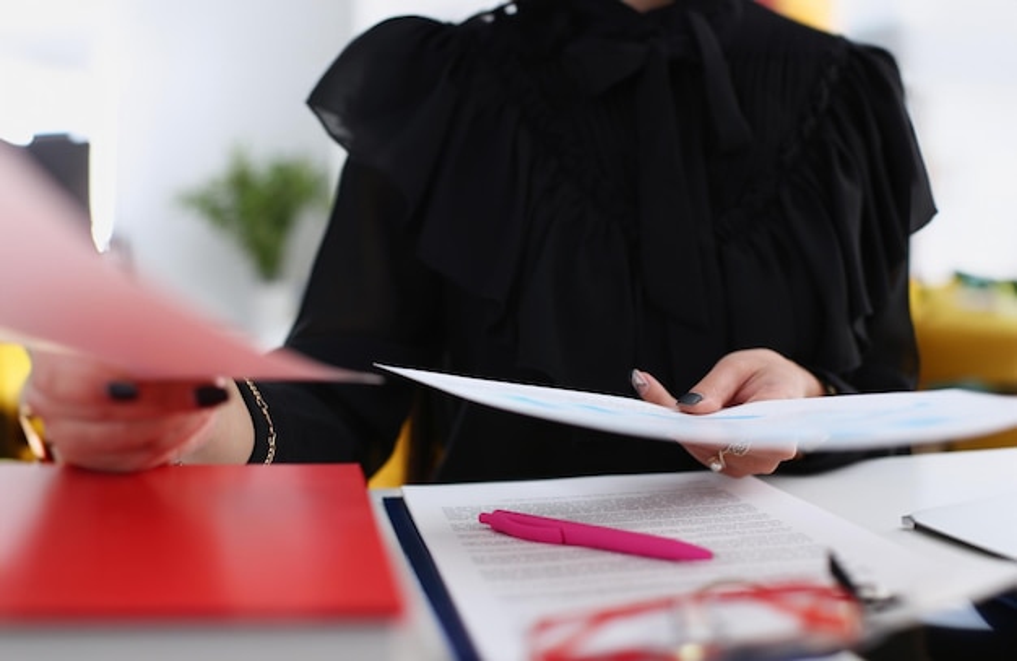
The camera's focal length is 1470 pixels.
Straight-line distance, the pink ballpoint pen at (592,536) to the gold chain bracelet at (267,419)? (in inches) The segment joining the pink ballpoint pen at (592,536) and the gold chain bracelet at (267,419) has a length of 12.9 inches.
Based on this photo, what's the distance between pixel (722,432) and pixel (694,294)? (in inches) Taking depth into account, pixel (722,432) and pixel (694,294) are 17.5 inches apart.
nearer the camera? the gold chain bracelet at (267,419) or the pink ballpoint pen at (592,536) Measured from the camera, the closer of the gold chain bracelet at (267,419) and the pink ballpoint pen at (592,536) is the pink ballpoint pen.
